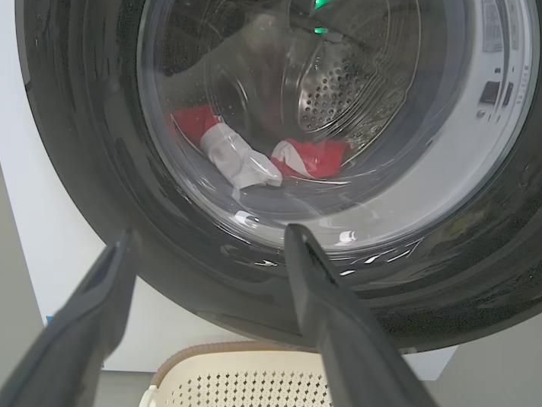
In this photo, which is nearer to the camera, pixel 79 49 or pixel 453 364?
pixel 79 49

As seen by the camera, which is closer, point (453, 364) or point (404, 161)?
point (404, 161)

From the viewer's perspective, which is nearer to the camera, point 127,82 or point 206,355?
point 127,82

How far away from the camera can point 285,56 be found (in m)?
0.370

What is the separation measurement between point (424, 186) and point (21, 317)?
1.955 feet

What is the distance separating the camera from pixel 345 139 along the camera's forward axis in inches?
16.53

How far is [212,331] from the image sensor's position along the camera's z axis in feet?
1.553

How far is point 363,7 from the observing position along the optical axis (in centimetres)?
33.4

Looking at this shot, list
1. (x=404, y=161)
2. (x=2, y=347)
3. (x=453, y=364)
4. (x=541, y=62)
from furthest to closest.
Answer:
(x=453, y=364) → (x=2, y=347) → (x=404, y=161) → (x=541, y=62)

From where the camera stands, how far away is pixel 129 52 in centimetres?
27.9

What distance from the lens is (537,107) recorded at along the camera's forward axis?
31.9 cm

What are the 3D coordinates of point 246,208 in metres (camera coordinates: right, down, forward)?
(-0.027, 0.005, 0.390)

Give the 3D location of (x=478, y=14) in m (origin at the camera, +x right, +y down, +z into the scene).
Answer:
(0.177, -0.161, 0.327)

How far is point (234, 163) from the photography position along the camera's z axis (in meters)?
0.417

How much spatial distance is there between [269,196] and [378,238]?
0.125 meters

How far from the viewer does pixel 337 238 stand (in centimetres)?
41.7

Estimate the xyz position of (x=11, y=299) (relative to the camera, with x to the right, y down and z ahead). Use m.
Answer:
(-0.419, 0.159, 0.568)

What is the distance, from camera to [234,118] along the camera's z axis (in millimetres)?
413

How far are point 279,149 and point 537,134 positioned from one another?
0.234 metres

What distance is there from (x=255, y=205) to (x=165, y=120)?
0.129 meters

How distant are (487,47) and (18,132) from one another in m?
0.418

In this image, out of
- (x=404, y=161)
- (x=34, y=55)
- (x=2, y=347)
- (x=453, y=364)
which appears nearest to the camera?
(x=34, y=55)

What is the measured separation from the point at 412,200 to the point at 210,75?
253 mm
